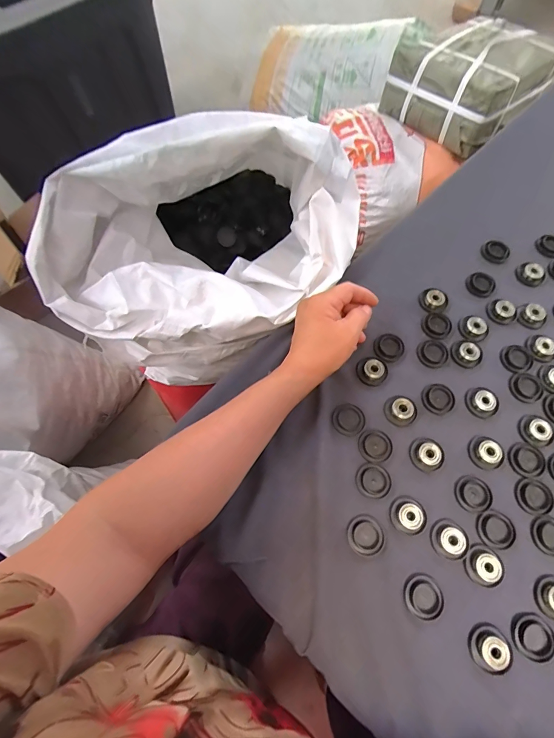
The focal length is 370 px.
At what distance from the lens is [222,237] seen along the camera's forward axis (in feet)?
2.046

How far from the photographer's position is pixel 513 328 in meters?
0.424

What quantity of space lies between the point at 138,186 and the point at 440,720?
1.902 ft

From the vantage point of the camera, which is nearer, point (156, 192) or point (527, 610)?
point (527, 610)

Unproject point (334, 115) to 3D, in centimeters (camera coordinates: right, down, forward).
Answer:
(13.1, -57.9, 83.4)

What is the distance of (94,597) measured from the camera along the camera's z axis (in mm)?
260

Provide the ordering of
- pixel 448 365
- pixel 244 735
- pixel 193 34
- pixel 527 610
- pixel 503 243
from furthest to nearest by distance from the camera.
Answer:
pixel 193 34 → pixel 503 243 → pixel 448 365 → pixel 527 610 → pixel 244 735

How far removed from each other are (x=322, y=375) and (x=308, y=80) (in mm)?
1080

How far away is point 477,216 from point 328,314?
309mm

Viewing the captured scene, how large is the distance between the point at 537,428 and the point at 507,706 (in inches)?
9.31

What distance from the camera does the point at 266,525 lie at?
0.336m

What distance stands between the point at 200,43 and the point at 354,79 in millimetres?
567

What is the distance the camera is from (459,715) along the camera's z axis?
0.939ft

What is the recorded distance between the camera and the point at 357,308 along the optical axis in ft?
1.237

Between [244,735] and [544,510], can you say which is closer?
[244,735]

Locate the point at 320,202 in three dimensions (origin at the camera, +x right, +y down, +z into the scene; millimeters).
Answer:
(50, -194, 424)

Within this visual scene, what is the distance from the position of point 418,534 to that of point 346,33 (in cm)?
130.2

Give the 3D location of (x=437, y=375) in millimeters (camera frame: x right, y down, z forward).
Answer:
(177, 7, 403)

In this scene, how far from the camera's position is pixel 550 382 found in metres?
0.396

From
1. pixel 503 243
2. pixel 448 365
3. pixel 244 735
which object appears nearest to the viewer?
pixel 244 735

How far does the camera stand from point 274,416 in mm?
347

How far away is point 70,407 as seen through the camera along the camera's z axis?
68.6 centimetres

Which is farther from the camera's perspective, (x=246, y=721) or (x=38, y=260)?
(x=38, y=260)
